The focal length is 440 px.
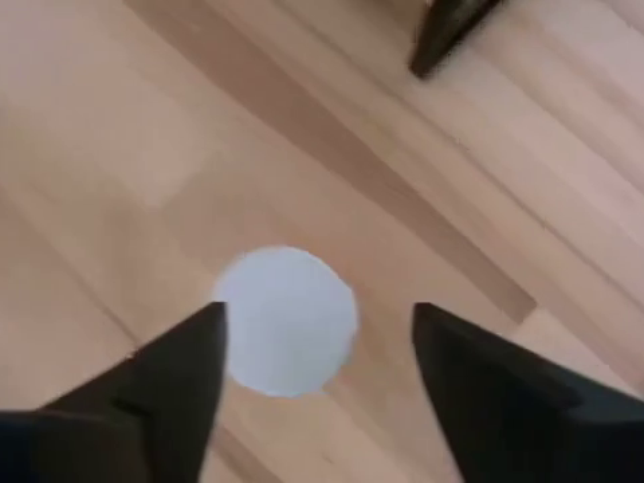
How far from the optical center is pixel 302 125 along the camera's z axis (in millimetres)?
205

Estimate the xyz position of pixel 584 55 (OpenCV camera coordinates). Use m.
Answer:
(0.117, -0.083, 0.205)

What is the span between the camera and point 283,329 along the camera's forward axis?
13.0cm

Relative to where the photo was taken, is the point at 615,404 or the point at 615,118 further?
the point at 615,118

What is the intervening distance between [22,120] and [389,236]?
193 millimetres

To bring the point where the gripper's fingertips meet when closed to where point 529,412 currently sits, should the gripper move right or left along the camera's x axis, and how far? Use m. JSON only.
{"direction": "right", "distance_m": 0.030}

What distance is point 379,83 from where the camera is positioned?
0.206 meters

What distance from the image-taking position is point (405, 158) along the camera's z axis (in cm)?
20.4

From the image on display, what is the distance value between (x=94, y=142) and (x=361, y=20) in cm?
14.3

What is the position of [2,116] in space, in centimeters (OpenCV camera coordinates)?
(-16.5, -6.5, 20.9)

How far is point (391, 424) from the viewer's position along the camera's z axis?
0.638 ft

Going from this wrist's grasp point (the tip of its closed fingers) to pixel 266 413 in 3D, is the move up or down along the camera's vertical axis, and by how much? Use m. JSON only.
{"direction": "down", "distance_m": 0.059}

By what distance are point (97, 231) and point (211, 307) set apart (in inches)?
5.28

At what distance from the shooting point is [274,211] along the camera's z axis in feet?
0.665

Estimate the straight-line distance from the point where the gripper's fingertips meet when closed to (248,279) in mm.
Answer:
32

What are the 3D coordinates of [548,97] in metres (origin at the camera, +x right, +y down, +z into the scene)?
(0.101, -0.065, 0.204)

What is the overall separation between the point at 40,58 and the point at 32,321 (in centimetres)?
13.4

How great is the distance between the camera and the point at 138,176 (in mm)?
205

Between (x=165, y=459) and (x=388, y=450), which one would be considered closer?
(x=165, y=459)

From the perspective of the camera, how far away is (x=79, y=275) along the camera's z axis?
20.2 centimetres

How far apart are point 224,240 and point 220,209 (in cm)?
1.5

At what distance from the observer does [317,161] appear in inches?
8.03

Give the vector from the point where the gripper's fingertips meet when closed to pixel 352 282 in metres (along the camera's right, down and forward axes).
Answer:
(0.012, -0.001, 0.090)

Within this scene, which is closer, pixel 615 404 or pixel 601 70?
pixel 615 404

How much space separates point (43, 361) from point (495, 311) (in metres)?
0.213
